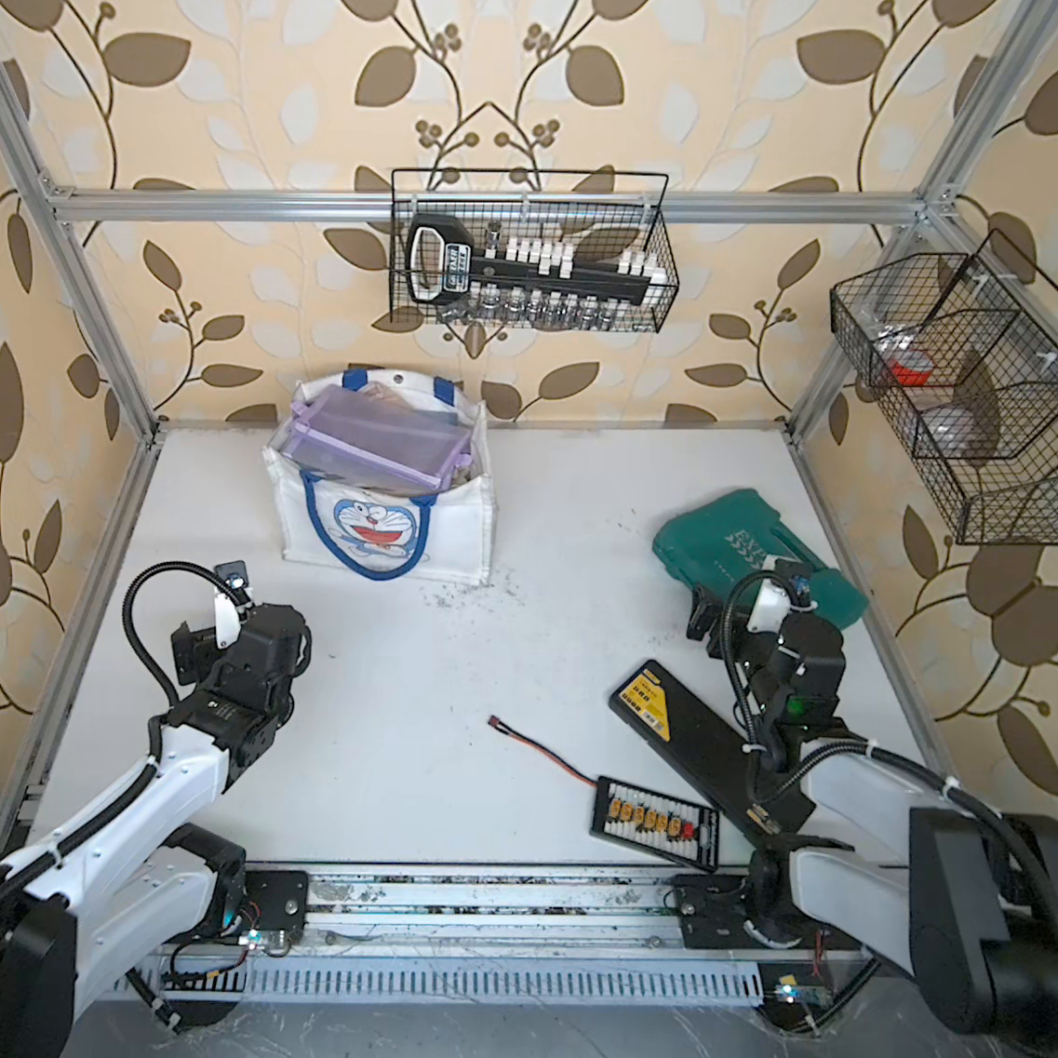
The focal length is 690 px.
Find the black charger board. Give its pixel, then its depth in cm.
(641, 820), 79.8 cm
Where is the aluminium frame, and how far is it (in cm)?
(324, 909), 76.4 cm
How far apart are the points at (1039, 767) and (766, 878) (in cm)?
38.8
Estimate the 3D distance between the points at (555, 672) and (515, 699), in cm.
6.8
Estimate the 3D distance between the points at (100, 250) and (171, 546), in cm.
45.4
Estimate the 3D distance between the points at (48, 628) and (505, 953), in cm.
75.3
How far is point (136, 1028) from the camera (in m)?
0.693
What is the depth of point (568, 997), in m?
0.710
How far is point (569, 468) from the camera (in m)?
1.213
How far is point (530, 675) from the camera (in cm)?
93.6
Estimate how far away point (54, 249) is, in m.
0.972
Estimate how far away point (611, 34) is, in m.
0.789
